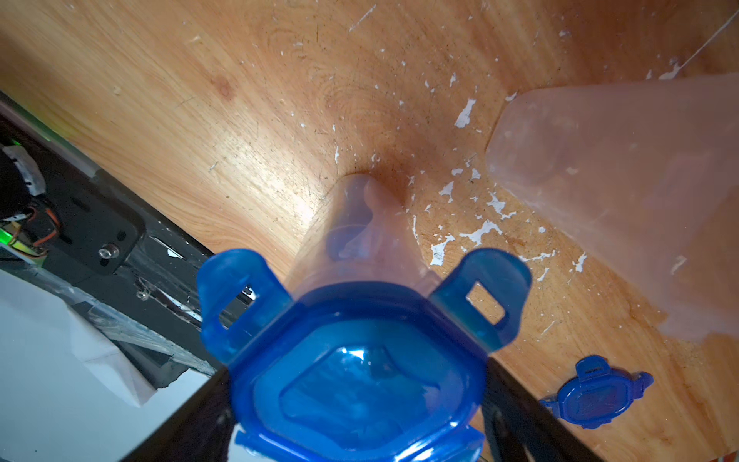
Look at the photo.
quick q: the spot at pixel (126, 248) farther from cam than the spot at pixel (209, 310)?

Yes

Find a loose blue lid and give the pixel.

(596, 393)

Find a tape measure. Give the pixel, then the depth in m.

I can't find the tape measure in this picture.

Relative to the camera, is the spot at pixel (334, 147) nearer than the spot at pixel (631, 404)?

Yes

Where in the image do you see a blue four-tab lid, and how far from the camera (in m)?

(356, 379), 0.080 m

